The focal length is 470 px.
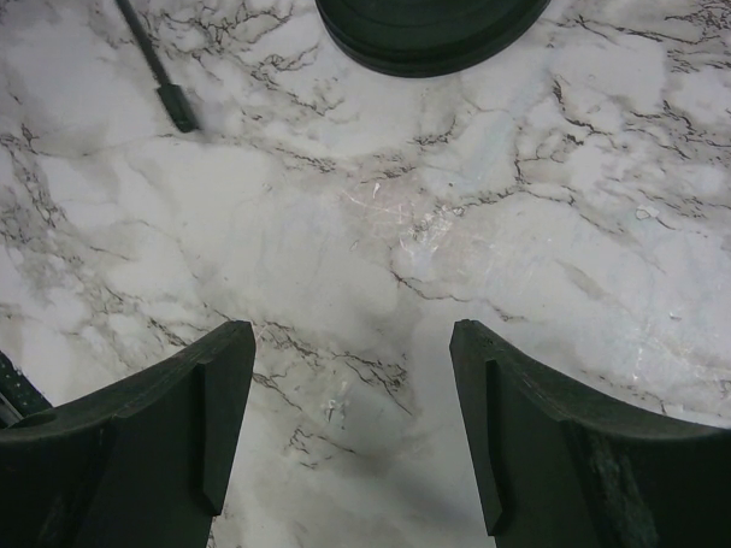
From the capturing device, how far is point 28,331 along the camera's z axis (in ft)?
0.808

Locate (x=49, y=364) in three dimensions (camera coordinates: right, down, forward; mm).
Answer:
(-159, 46, 239)

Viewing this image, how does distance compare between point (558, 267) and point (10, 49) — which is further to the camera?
point (10, 49)

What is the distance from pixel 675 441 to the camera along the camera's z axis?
0.042m

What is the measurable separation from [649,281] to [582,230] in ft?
0.094

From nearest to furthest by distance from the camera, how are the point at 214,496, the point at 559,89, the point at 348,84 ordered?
the point at 214,496, the point at 559,89, the point at 348,84

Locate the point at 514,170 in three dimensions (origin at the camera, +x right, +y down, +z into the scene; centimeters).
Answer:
(5.8, -4.0, 18.3)

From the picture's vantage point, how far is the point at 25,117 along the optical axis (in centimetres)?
27.1

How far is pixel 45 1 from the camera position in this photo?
0.921ft

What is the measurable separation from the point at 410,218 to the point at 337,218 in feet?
0.104

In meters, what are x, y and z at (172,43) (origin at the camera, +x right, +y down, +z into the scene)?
(-0.101, -0.120, 0.246)

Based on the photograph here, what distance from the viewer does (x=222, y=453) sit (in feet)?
0.386

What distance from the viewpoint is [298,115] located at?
8.51 inches

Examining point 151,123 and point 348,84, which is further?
point 151,123

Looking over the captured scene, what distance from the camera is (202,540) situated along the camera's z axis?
10.5 cm

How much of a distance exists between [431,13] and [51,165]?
0.217 m

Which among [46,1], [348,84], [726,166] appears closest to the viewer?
[726,166]

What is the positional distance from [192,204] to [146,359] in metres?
0.076

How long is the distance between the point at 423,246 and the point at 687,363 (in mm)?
100

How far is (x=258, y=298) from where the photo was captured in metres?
0.209

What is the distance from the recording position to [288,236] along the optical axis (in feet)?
0.684

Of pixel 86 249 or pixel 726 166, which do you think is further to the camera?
pixel 86 249

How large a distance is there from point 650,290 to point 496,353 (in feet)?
0.288
